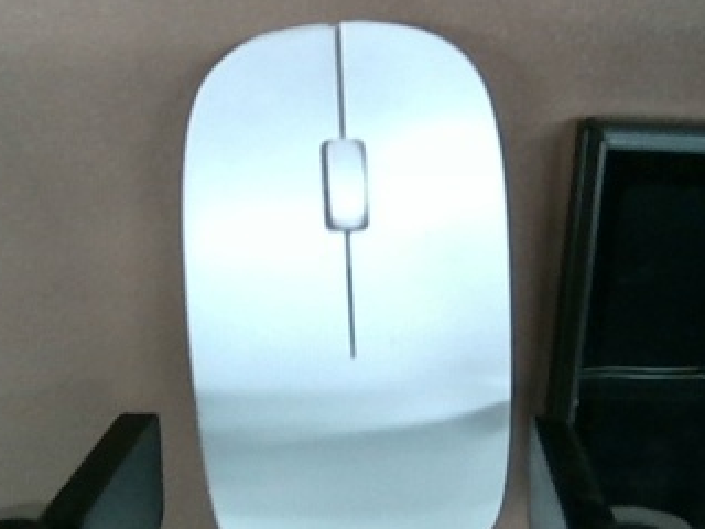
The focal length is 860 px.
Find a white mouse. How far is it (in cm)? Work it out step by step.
Position in the image: (349, 298)
Endpoints: (188, 307), (510, 293)
Size in pixels = √((510 − 188)² + (307 − 293)²) = 322 px
True size ≈ 5.5 cm
Distance = focal length × true size / size in pixels = 860 × 5.5 / 322 = 14.7 cm
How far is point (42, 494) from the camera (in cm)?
17.4
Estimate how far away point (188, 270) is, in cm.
14.4
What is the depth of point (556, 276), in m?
0.171
